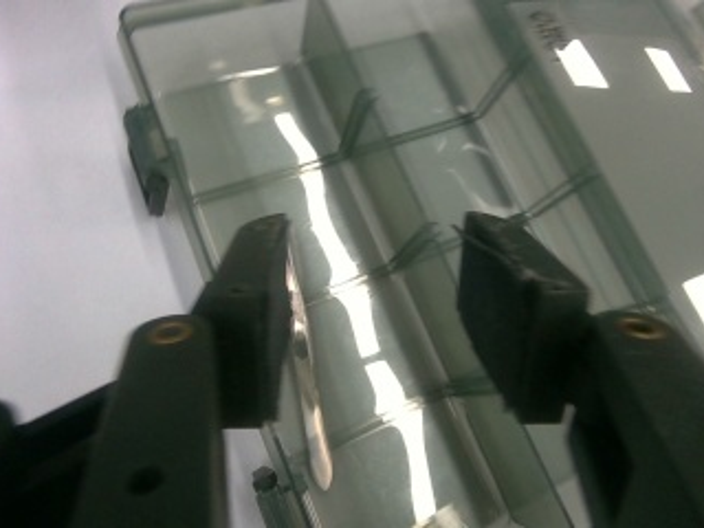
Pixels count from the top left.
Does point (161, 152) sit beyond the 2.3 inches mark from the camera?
Yes.
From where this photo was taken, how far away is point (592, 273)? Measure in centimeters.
18.1 centimeters.
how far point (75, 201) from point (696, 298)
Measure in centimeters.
25.0 centimeters.
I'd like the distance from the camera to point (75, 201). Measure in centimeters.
16.7 centimeters.
